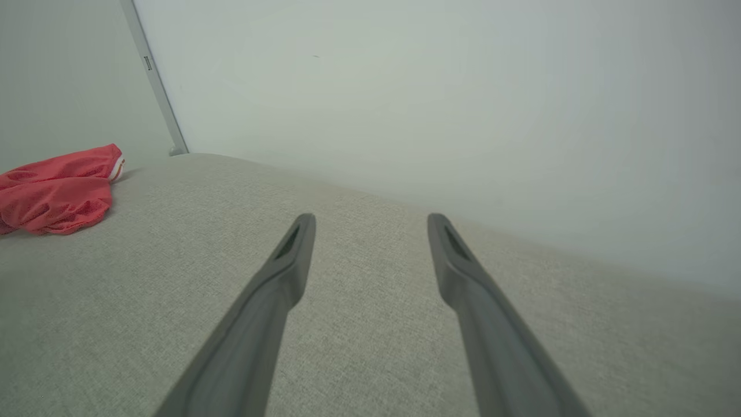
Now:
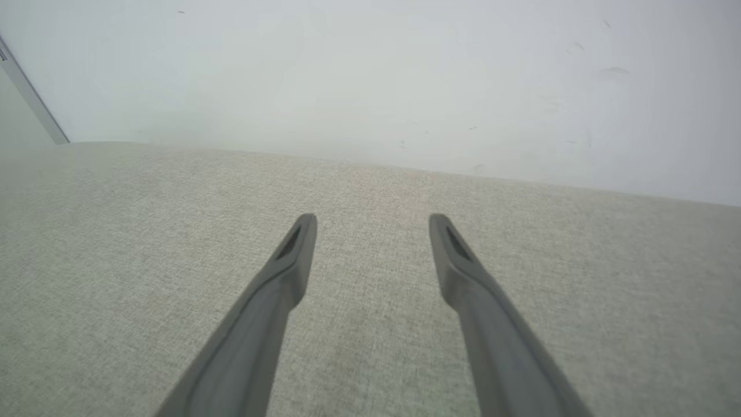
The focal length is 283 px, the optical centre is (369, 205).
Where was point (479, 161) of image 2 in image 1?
[581, 232]
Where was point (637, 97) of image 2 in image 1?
out of view
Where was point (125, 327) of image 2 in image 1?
[310, 368]
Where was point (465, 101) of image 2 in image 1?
[578, 173]
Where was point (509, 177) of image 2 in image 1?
[612, 253]
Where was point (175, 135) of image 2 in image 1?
[283, 155]
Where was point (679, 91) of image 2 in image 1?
out of view
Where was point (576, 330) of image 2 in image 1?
out of view
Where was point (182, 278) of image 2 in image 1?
[347, 328]
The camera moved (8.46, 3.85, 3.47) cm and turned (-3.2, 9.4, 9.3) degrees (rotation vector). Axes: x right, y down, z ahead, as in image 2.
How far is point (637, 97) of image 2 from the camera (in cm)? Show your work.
Match in image 1: out of view, so can't triangulate
Estimated depth ≈ 35.2 cm
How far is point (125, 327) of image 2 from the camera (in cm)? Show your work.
Match in image 1: (310, 368)
Lens distortion: too large to triangulate
Estimated depth ≈ 15.4 cm
